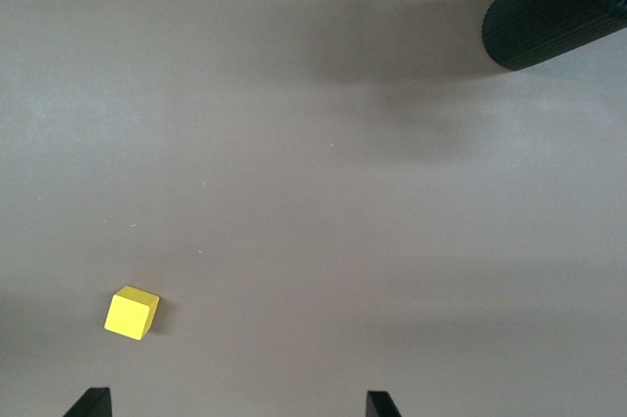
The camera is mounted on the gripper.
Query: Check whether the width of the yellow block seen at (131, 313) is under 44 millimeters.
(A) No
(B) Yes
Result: (A)
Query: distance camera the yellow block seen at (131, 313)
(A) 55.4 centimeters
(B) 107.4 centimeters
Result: (A)
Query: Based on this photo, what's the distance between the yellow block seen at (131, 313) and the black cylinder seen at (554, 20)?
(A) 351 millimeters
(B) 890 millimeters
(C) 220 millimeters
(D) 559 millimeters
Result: (D)
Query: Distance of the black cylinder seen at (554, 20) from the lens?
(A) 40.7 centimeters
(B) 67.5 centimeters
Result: (A)
